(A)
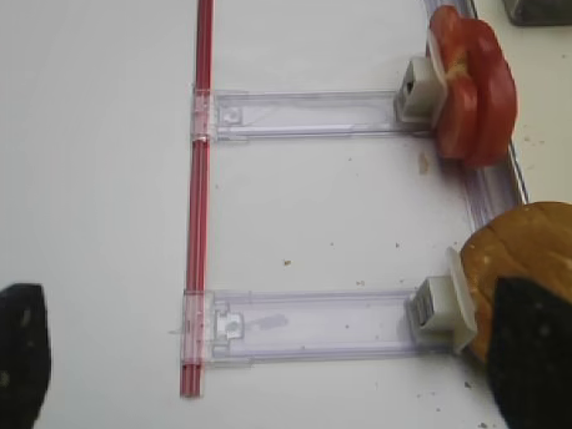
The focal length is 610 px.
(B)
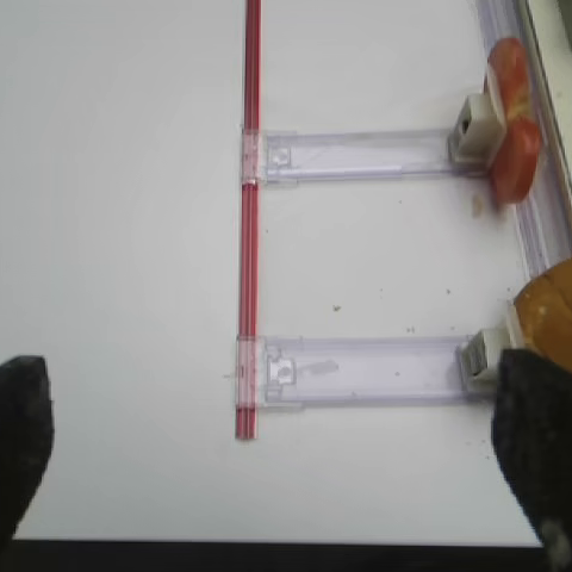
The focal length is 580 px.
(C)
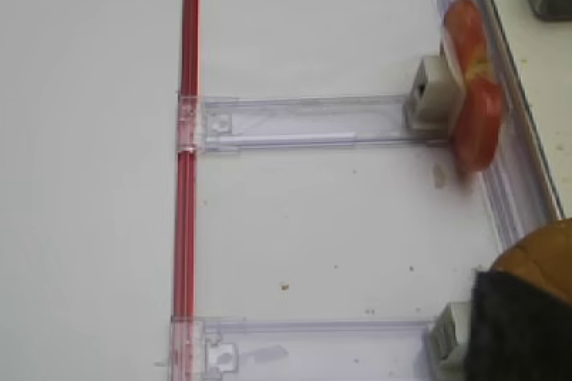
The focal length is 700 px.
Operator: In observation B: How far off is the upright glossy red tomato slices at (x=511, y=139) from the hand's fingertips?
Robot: 9.7in
